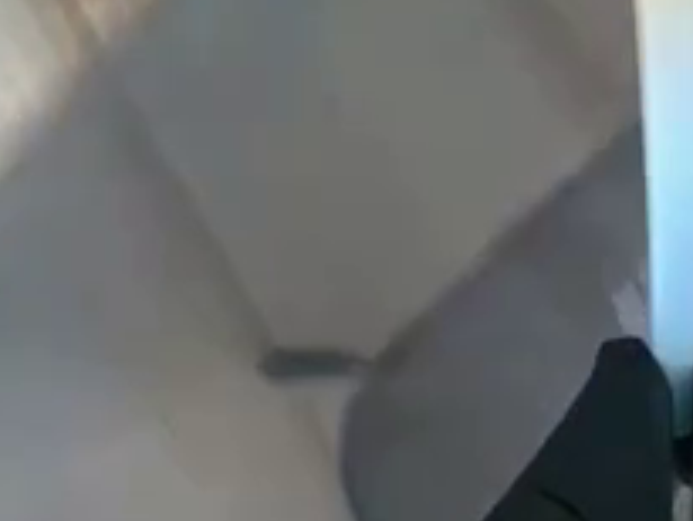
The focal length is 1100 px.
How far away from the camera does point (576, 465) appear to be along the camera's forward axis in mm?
77

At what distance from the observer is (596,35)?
0.17m

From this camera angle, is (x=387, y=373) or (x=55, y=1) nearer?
(x=387, y=373)

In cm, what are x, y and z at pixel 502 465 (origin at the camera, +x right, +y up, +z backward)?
(2.6, -3.3, -17.8)

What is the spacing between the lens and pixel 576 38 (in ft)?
0.57

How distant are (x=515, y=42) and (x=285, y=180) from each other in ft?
0.18

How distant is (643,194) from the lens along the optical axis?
164 mm

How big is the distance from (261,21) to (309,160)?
1.21 inches

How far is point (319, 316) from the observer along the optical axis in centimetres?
20.4

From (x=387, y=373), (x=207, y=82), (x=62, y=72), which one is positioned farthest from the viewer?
(x=62, y=72)

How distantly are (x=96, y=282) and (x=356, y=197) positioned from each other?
69 mm

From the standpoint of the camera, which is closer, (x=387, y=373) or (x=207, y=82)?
(x=387, y=373)

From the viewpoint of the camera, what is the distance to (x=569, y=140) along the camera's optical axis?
0.568 ft

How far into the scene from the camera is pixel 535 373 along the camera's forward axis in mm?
175

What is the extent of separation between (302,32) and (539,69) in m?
0.05

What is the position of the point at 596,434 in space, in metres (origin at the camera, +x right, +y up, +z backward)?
(0.019, -0.013, -0.082)

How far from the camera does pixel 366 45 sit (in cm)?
20.1

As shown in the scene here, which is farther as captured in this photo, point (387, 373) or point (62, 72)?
point (62, 72)

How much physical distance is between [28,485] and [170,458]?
4.1 centimetres

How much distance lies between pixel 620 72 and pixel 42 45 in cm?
14.3

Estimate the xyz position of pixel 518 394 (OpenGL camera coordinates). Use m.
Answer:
(0.028, -0.021, -0.176)

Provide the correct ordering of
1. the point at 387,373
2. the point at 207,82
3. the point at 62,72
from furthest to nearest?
1. the point at 62,72
2. the point at 207,82
3. the point at 387,373

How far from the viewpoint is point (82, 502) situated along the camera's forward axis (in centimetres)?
24.0
